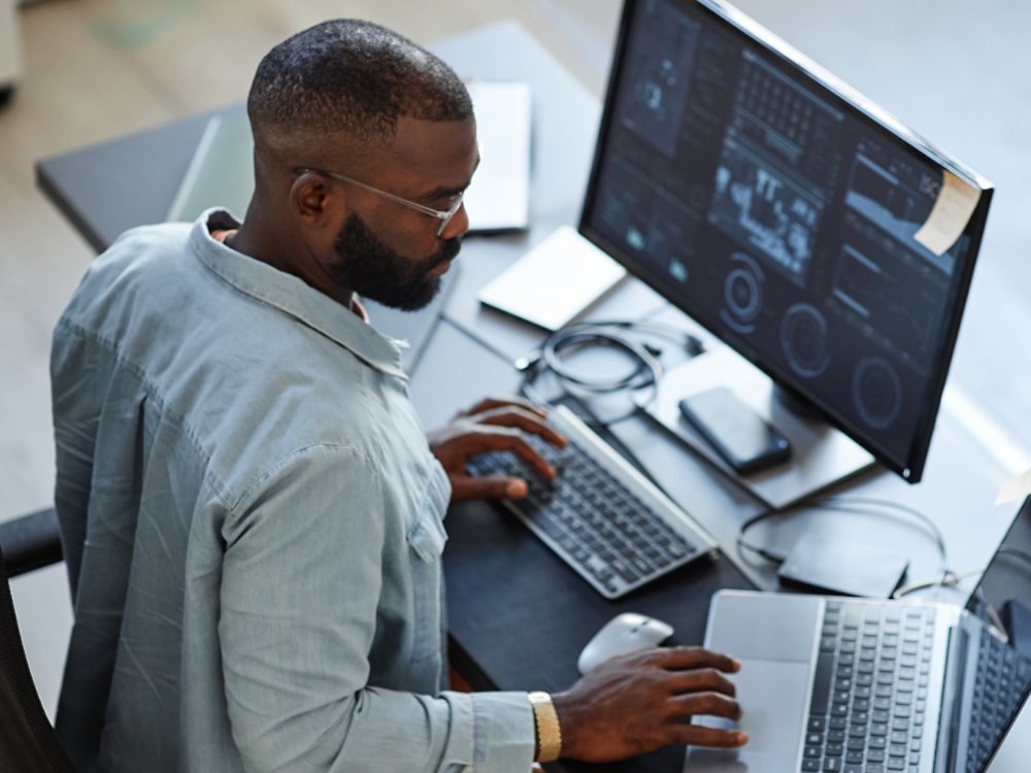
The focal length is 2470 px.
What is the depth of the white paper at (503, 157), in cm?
304.4
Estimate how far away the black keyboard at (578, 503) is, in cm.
253.7
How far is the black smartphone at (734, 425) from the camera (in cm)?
263.7
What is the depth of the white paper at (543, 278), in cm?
286.1
